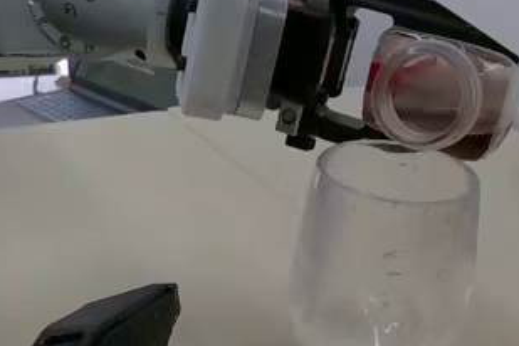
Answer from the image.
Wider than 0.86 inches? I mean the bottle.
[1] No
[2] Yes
2
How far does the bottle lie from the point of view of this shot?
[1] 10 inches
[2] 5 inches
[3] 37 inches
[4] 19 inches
1
